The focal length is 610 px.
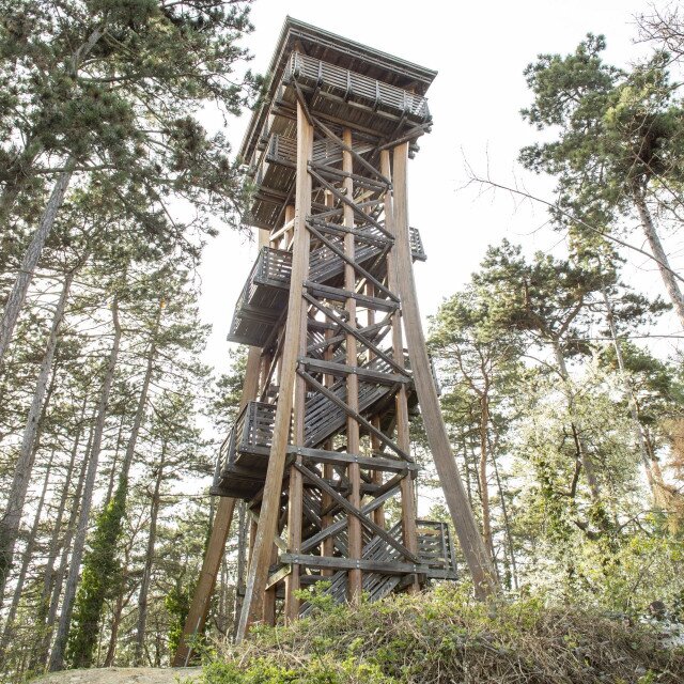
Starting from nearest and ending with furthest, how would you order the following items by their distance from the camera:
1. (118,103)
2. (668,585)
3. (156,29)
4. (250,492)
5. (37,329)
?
(668,585), (118,103), (156,29), (250,492), (37,329)

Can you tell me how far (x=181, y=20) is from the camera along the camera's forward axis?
10.3 m

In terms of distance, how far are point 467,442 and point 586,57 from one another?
15.5 meters

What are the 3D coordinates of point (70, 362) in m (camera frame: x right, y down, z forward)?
(-8.74, 0.67, 19.67)

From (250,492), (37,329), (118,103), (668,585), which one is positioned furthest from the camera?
(37,329)

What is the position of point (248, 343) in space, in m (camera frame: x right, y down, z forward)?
(-2.24, 0.04, 14.68)

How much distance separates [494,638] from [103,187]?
8.09 m

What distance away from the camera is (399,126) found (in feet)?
47.9

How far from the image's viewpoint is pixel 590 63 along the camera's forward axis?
14.2 meters

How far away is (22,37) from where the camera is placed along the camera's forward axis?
27.5 feet

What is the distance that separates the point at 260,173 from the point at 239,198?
5416 mm

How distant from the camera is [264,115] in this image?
16344mm

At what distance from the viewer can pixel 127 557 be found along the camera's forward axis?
993 inches

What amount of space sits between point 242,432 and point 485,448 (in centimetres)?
1070

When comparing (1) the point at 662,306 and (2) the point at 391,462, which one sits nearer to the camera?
(2) the point at 391,462

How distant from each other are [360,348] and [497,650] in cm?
1031

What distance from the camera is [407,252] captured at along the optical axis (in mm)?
13156

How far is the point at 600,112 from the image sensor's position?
1236cm

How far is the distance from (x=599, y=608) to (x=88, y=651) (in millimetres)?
17006

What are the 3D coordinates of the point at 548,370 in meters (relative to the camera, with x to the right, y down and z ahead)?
(6.24, 0.85, 18.48)

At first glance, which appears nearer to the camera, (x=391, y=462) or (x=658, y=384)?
(x=391, y=462)

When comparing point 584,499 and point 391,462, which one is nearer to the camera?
point 391,462

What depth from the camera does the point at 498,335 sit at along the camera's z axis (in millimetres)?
19516
